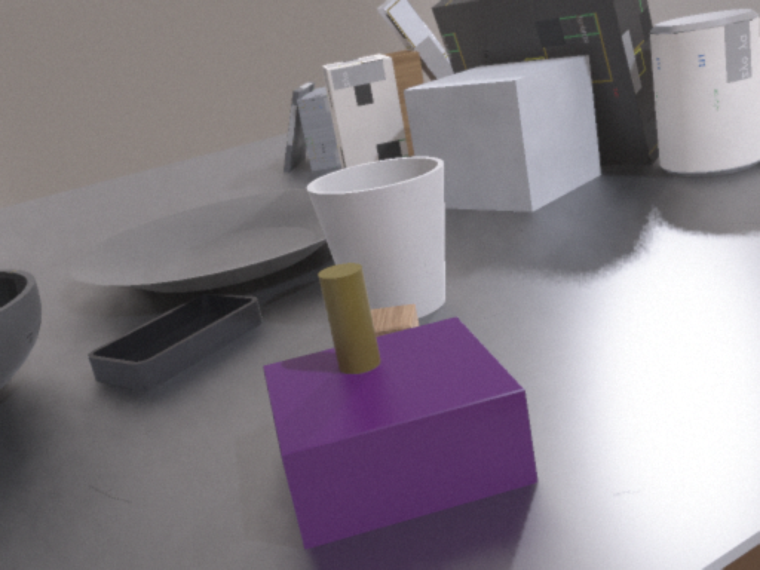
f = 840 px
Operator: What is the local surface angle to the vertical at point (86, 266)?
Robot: 65°
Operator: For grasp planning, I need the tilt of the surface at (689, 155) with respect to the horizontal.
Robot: 90°
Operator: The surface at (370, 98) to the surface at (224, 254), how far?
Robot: 7.0 inches
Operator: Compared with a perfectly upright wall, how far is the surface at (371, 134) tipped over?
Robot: 0°
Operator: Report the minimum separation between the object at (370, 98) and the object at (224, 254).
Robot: 0.4 inches
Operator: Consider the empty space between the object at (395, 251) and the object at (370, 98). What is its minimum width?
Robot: 8.4 inches
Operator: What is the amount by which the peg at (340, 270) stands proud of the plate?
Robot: 1.5 inches
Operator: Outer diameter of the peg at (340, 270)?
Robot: 0.6 inches
